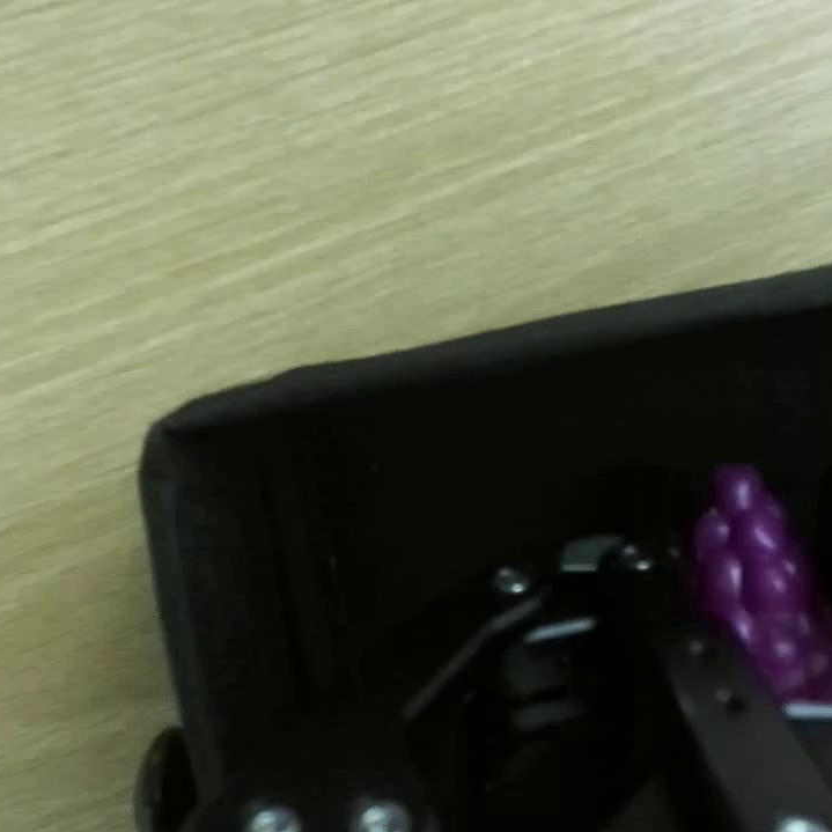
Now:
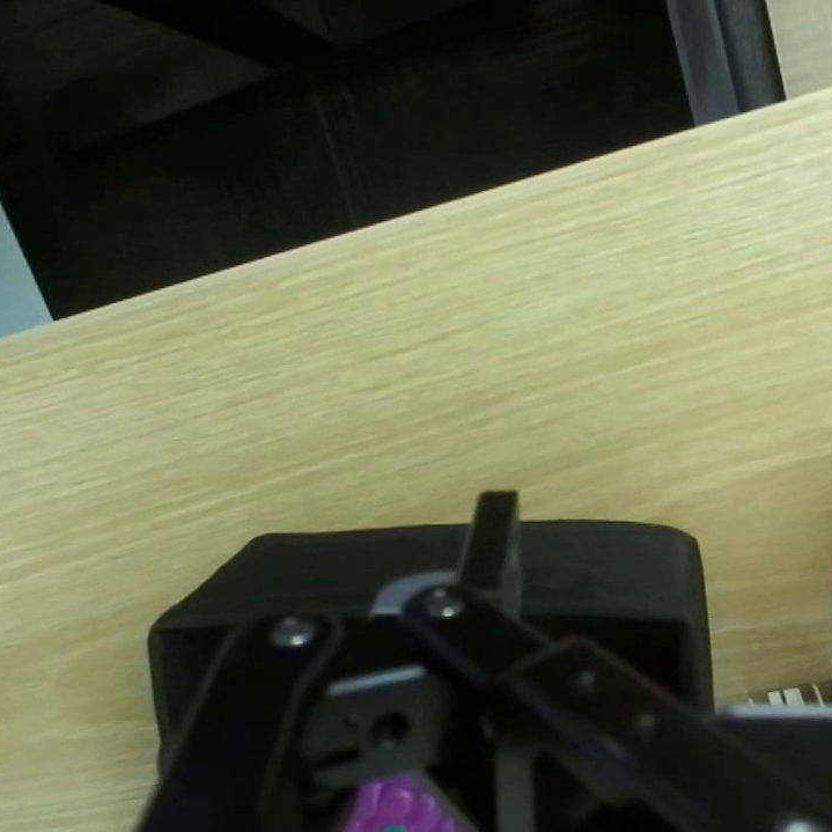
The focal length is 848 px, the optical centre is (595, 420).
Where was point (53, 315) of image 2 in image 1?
out of view
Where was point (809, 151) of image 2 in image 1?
out of view
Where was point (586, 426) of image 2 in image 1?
out of view
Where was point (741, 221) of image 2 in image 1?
out of view
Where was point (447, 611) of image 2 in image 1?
on the gripper
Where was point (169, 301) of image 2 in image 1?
out of view
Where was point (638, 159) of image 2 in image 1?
out of view
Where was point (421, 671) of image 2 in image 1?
on the gripper
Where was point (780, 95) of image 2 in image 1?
out of view
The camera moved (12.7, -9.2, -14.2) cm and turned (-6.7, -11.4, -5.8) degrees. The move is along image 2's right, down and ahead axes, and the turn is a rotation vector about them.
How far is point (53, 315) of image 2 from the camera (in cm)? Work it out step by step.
Same point in image 1: out of view, so can't triangulate
Depth by eye ≈ 115.3 cm
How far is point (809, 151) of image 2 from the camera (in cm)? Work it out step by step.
Same point in image 1: out of view, so can't triangulate
Depth by eye ≈ 27.3 cm
